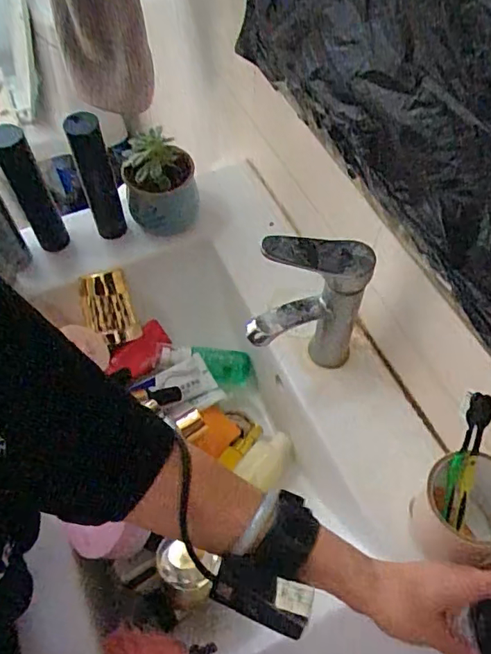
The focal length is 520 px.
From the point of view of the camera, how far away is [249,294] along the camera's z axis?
71.2 cm

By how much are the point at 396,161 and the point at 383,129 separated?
0.029 metres

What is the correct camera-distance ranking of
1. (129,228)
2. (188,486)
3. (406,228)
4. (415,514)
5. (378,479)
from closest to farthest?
1. (188,486)
2. (406,228)
3. (415,514)
4. (378,479)
5. (129,228)

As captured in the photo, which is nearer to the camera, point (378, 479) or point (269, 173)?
point (378, 479)

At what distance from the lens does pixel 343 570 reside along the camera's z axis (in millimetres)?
400

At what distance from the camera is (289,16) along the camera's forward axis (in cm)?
47.7

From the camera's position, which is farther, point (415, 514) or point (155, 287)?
point (155, 287)

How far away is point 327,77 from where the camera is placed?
47.1 cm

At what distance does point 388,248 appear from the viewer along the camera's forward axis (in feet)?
1.838

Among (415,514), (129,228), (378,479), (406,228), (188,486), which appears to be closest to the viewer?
(188,486)

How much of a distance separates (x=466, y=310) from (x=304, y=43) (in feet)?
0.947

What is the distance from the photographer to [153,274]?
27.99 inches

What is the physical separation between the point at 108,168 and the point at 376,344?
1.303 feet

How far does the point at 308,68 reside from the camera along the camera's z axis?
494 millimetres

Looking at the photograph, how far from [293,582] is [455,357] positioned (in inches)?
11.85

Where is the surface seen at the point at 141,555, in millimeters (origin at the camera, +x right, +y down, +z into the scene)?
(-108, 239, 546)

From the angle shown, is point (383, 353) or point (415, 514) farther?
point (383, 353)

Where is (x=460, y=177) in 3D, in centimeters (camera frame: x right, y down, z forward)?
(15.6, -10.9, 38.1)

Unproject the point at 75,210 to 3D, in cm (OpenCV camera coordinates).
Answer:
(-22.3, -15.2, 68.5)

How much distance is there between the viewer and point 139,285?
71.4cm

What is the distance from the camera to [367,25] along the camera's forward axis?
15.35 inches

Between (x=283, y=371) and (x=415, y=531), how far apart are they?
0.729 ft

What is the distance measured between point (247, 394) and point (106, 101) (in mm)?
493
